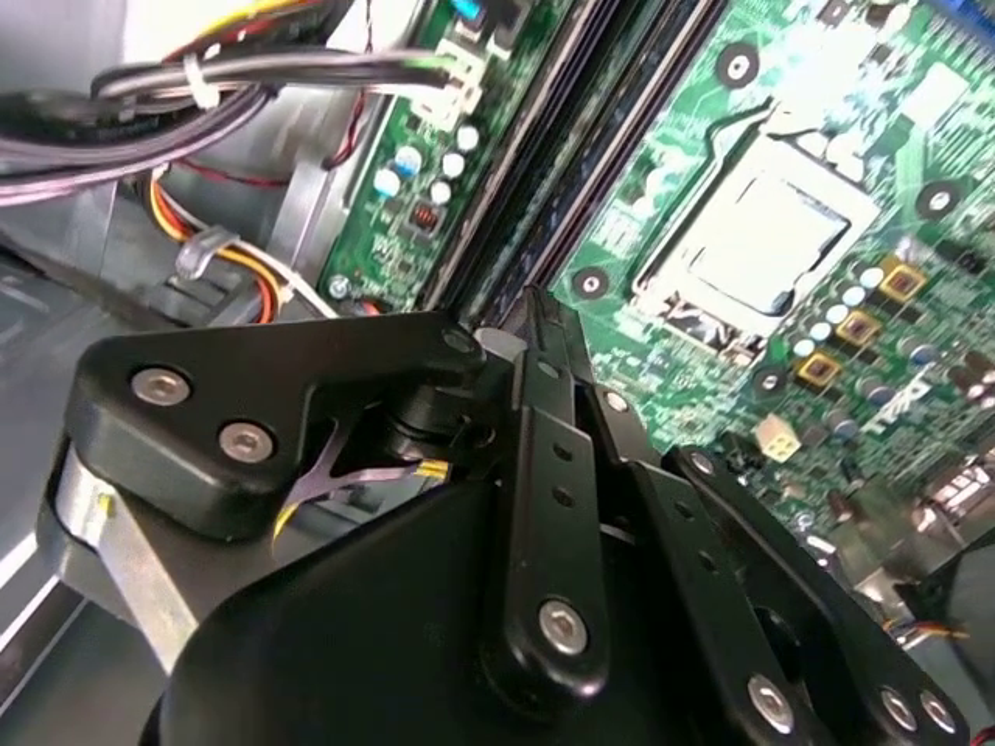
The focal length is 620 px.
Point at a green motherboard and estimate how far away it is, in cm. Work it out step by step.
Pixel: (432, 156)
Edges: (388, 118), (490, 167)
Apparent size = sqrt((490 - 388)**2 + (167 - 118)**2) = 113 px
Physical size ~ 3.4 cm
Distance = focal length * physical size / apparent size = 620 * 3.4 / 113 = 18.7 cm
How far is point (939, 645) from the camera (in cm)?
20.5
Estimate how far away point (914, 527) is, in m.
0.22
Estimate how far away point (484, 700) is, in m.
0.06
